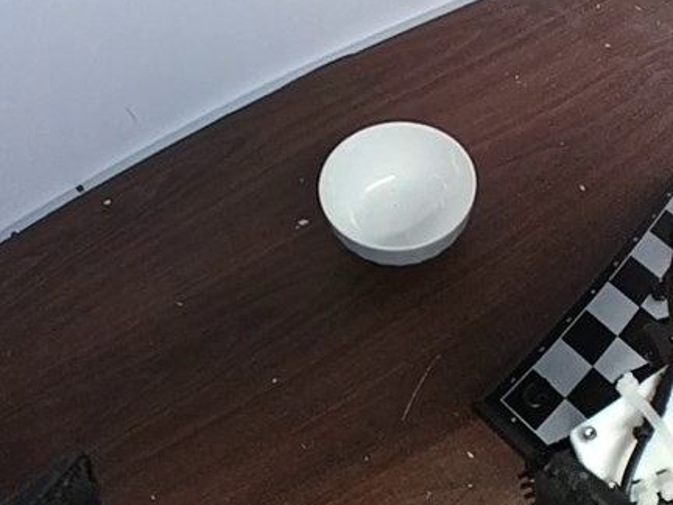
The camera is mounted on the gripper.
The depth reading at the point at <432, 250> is 37 centimeters.
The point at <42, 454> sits 37 centimeters from the camera.
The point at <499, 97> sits 50 centimeters from the camera.
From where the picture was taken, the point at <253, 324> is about 41 centimeters away.
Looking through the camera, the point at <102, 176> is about 54 centimeters away.
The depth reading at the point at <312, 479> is 34 centimeters.
